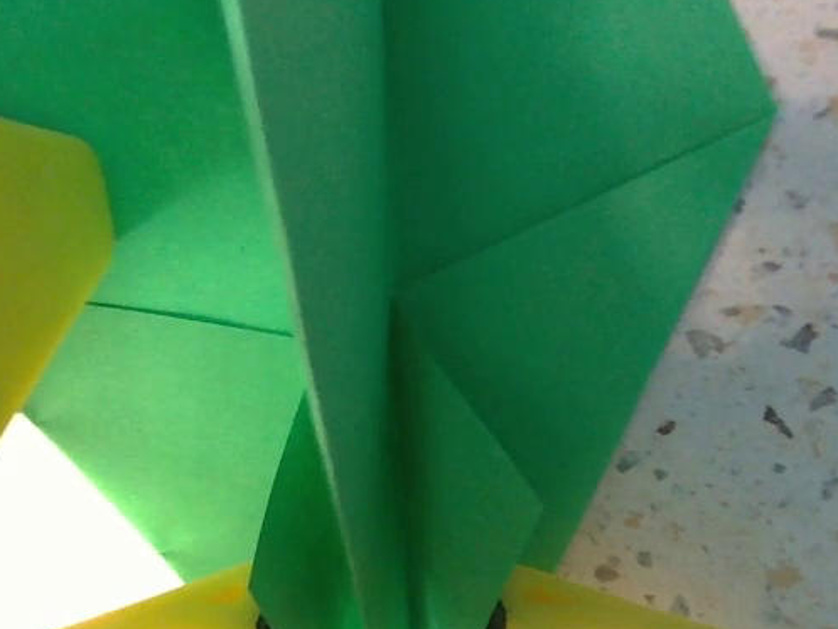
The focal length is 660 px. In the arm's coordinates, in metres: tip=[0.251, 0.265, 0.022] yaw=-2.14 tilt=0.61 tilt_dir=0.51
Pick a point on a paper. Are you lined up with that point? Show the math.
Paper: pixel (425, 172)
Going straight down, the gripper lands at: (379, 592)
Gap right in the picture ≈ 0.003 m
Gap up in the picture ≈ 0.058 m
Picture right, in the arm's axes = (cos(yaw), sin(yaw)) = (cos(-2.14), sin(-2.14)) = (-0.539, -0.842)
Picture up, in the arm's axes = (-sin(yaw), cos(yaw)) = (0.842, -0.539)
Move = gap right × picture right + gap up × picture up = 0.003 × (-0.539, -0.842) + 0.058 × (0.842, -0.539) = (0.047, -0.034) m
New position = tip + move = (0.251, 0.265) + (0.047, -0.034) = (0.298, 0.231) m
Length of the move = √(0.047² + (-0.034)²) = 0.058 m
Lined up (within 0.02 m)? 0.058 ≥ 0.02, so no
